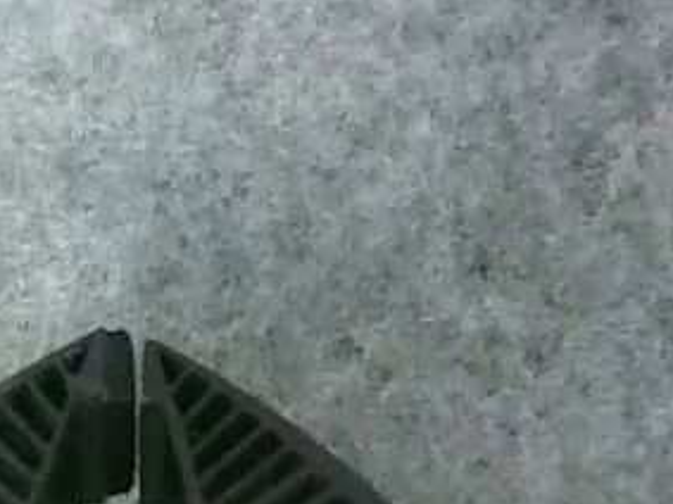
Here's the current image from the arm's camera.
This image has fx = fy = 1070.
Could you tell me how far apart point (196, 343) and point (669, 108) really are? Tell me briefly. The distance from point (196, 343) to point (669, 108) is 6.8 cm.
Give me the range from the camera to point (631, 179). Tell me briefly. The picture puts point (631, 179) at a depth of 14.3 cm.
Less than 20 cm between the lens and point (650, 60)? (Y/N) Y
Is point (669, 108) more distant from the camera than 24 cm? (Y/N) N
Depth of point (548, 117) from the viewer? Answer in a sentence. From the viewpoint of this photo, point (548, 117) is 14.2 cm away.
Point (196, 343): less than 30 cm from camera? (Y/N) Y
